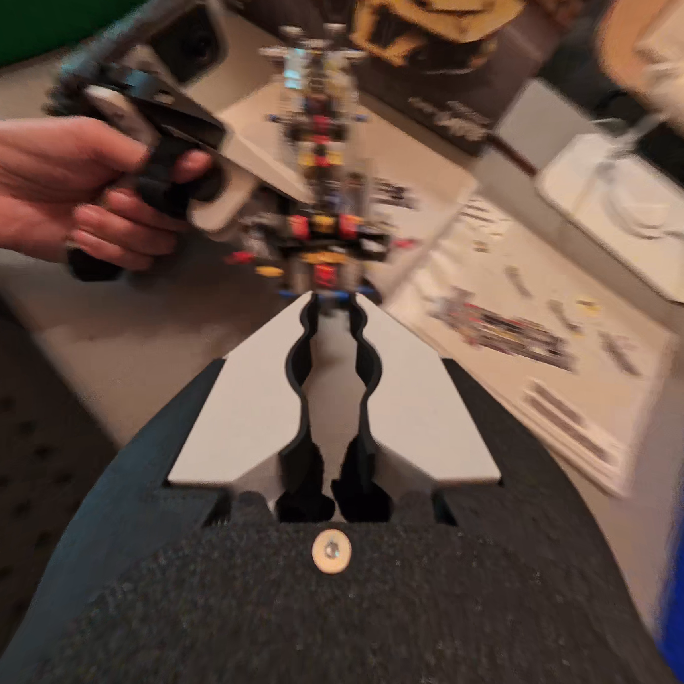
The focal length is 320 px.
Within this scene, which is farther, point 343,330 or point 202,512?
point 343,330

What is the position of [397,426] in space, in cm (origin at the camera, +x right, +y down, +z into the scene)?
(1.3, 1.9, 7.6)

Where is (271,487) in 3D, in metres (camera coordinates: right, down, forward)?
(-0.015, 0.031, 0.070)

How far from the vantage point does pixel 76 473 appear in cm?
20.0

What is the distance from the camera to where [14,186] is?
0.579ft

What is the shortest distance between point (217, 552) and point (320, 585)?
17mm

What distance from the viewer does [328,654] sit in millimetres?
42

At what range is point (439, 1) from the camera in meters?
0.285

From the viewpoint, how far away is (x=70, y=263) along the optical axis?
0.199m

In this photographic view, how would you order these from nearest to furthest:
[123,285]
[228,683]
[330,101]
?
[228,683] < [330,101] < [123,285]

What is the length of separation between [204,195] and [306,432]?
178mm

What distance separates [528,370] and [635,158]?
0.378 m

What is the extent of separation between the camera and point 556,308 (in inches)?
12.99

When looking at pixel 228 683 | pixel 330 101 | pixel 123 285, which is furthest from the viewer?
pixel 123 285

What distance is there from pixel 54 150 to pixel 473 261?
0.333 meters

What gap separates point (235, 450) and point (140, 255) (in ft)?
0.660

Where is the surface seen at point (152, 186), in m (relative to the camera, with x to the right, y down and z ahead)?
(-0.105, -0.087, 0.174)

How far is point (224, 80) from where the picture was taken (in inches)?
13.84

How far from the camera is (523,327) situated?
31.6cm

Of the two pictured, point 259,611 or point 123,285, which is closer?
point 259,611

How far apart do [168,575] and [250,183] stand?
19.9 centimetres

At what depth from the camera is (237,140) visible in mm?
181

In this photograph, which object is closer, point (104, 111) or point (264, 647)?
point (264, 647)
